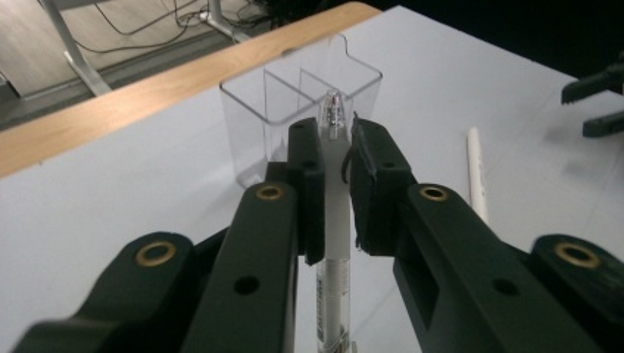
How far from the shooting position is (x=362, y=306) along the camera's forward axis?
226 millimetres

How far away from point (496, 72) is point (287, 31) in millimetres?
334

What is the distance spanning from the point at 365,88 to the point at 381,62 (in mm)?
227

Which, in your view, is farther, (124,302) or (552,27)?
(552,27)

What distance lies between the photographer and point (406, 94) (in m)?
0.41

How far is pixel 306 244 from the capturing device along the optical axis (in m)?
0.09

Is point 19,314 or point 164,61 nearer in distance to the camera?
point 19,314

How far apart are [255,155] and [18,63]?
1.81m

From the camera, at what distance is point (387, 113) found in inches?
14.74

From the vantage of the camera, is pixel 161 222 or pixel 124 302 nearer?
pixel 124 302

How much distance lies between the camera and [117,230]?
252 mm

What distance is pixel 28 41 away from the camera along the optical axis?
154.9 cm

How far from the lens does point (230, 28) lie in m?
1.77

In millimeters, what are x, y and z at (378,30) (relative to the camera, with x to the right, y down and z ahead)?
(114, -241, 526)

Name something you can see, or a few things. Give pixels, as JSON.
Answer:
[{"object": "pen", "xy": [334, 221]}, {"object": "clear divided box", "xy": [295, 111]}]

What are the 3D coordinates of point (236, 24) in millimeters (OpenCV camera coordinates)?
(-440, -900, 1882)

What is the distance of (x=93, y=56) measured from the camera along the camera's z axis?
1.52 meters

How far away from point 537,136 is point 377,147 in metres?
0.38
